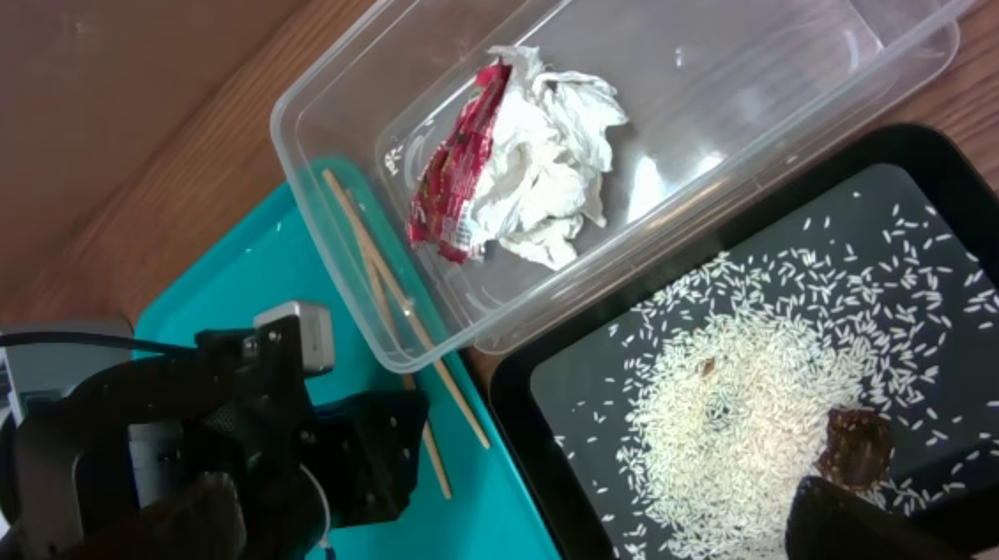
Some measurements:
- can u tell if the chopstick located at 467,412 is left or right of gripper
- Pretty sure it's left.
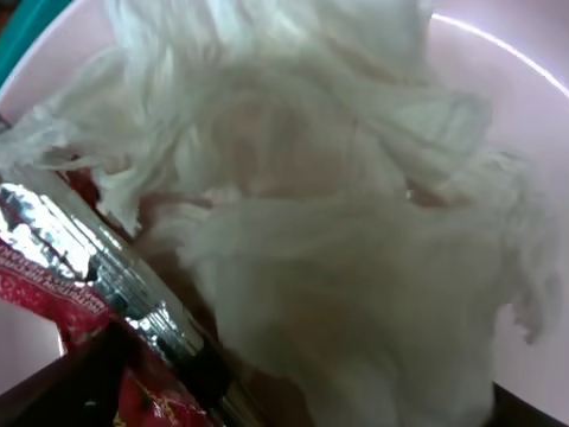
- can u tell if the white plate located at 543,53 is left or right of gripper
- Pretty sure it's right.
